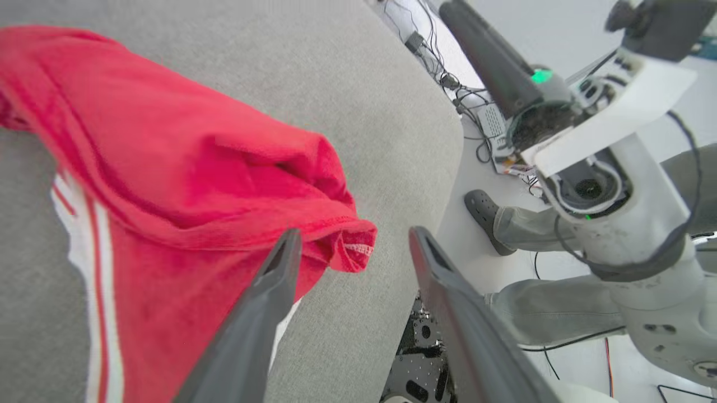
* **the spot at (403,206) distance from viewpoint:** 12.6 inches
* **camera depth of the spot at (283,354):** 7.9 inches
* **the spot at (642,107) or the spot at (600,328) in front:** the spot at (642,107)
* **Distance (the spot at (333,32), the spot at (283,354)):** 13.7 inches
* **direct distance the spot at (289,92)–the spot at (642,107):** 10.4 inches
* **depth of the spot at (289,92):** 10.6 inches
